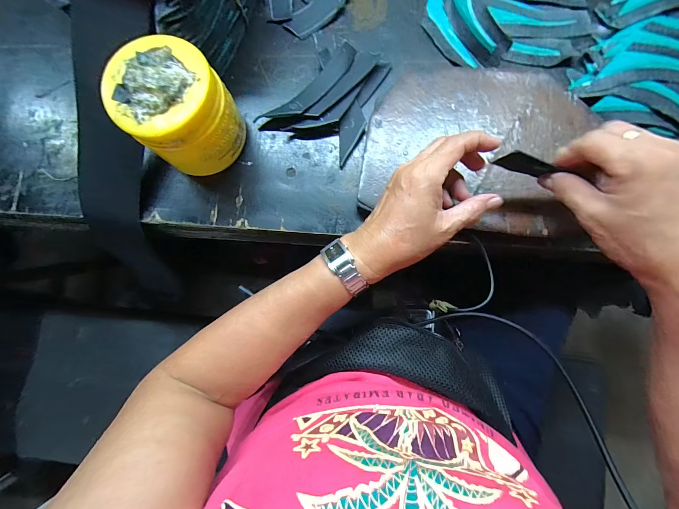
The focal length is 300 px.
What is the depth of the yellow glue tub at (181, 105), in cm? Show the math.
Edges: (112, 55), (242, 150)
Physical size ≈ 15.3 cm
Size in pixels = √((242 - 112)² + (150 - 55)²) = 161 px
Depth = focal length × physical size / size in pixels = 300 × 15.3 / 161 = 28.5 cm
